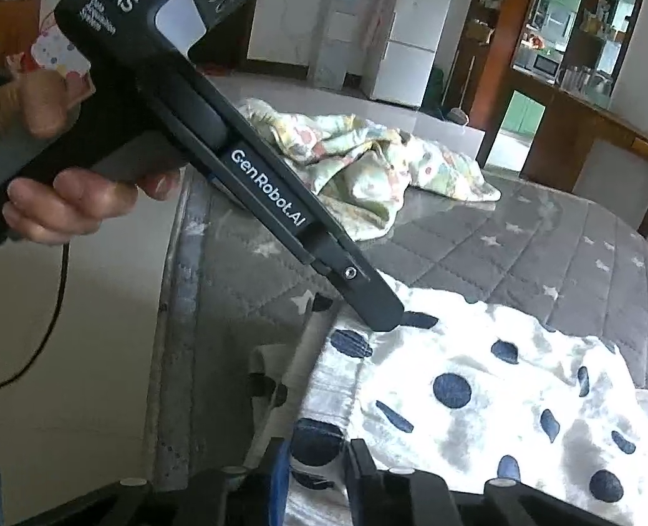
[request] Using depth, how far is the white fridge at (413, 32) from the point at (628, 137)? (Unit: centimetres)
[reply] about 261.1 centimetres
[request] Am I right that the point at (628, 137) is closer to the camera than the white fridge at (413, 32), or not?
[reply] yep
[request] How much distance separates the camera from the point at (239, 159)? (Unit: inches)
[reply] about 6.3 inches
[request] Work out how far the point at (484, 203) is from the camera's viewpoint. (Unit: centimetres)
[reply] about 55.2 centimetres
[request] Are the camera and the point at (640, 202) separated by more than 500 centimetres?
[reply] nope
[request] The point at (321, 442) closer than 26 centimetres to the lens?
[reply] yep
